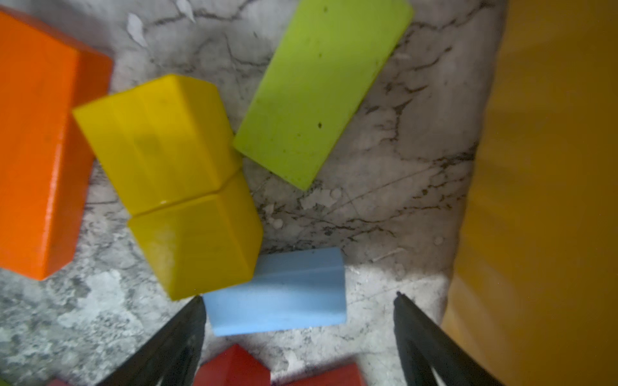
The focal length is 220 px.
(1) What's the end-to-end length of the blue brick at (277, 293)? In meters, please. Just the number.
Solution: 0.061
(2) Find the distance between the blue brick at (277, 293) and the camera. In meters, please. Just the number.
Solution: 0.092
